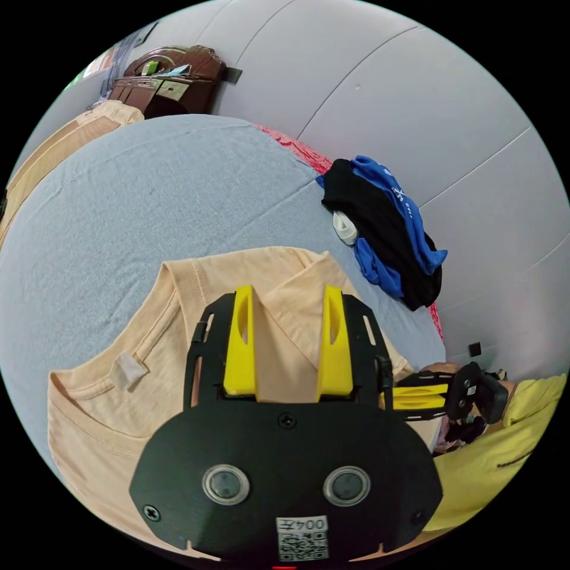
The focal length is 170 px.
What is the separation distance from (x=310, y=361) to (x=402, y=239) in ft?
1.126

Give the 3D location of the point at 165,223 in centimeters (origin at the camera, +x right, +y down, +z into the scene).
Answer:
(-16.8, -9.2, 18.4)

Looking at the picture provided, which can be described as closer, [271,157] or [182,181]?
[182,181]

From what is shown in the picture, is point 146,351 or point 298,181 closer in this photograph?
point 146,351

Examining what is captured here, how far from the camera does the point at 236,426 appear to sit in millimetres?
43

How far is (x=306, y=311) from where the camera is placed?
23.3 centimetres

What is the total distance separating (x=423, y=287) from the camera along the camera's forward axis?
0.392 metres

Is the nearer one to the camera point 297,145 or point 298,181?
point 298,181

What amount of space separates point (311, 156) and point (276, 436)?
0.713 m

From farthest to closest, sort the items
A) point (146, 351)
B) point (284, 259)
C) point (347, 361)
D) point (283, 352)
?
point (284, 259) > point (283, 352) > point (146, 351) > point (347, 361)

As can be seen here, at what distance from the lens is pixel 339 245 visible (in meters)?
0.350

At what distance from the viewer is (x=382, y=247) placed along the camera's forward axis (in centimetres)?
32.8

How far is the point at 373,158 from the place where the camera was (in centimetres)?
55.3

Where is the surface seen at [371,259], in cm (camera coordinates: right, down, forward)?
(18.8, -6.8, 34.1)

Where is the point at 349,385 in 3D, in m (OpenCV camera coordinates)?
(0.027, 0.041, 0.062)

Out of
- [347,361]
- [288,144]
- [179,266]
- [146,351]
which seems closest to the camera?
[347,361]

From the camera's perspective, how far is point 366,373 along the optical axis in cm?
6.6

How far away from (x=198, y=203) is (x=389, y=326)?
1.508ft

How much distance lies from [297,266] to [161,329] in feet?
0.653

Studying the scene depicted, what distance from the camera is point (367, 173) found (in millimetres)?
358

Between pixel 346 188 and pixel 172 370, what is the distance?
0.459 m

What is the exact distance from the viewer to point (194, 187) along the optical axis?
22.4 centimetres

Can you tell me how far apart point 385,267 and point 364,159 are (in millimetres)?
325
